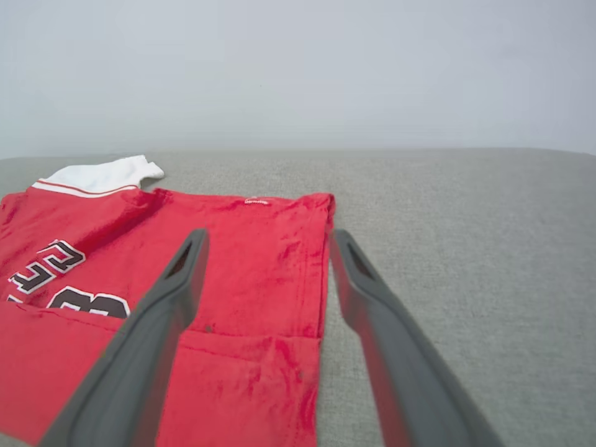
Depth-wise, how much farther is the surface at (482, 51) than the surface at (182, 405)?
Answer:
About 27.9cm.
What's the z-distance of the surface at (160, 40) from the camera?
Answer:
About 47.3cm.
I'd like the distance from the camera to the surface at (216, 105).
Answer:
About 54.1cm.
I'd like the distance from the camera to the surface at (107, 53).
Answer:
About 49.3cm.
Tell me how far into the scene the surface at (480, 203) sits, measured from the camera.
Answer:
About 30.6cm.
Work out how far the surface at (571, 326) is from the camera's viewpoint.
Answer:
About 21.2cm.
